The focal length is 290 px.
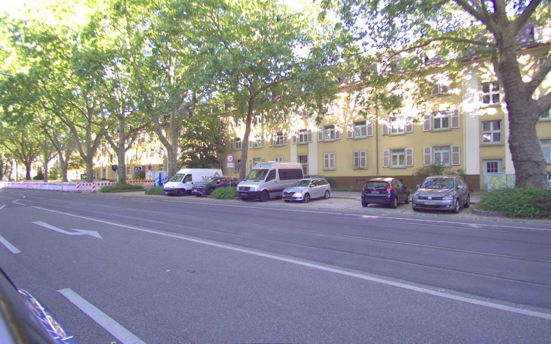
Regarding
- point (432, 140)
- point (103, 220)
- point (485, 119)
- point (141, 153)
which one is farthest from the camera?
point (141, 153)

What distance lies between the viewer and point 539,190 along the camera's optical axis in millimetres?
10922

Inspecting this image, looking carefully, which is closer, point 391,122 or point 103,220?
point 103,220

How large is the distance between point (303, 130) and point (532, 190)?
22834 millimetres

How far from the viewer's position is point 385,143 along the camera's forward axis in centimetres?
2663

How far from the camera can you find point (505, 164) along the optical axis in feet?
69.3

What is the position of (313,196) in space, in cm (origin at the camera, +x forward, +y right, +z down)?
(1801, 264, 155)

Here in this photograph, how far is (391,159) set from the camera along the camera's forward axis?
1039 inches

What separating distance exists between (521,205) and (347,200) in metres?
9.29

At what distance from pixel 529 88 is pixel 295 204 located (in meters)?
11.7

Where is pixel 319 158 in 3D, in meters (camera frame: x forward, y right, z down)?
(30.93, 5.24, -1.27)

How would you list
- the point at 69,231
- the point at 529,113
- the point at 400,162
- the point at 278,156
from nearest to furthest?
the point at 69,231, the point at 529,113, the point at 400,162, the point at 278,156

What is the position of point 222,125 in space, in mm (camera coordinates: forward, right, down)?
(40671, -6872, -6270)

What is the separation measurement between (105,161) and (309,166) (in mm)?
52177

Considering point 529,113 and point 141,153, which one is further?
point 141,153

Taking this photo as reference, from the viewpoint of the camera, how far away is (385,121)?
26.6m

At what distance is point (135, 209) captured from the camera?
14.0 meters

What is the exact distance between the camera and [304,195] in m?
17.4

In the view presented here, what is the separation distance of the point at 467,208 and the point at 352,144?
1596cm

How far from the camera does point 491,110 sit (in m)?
21.7

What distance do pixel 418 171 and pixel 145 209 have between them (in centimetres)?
2010

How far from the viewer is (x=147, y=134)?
43692 millimetres

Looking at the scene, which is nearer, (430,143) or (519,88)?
(519,88)
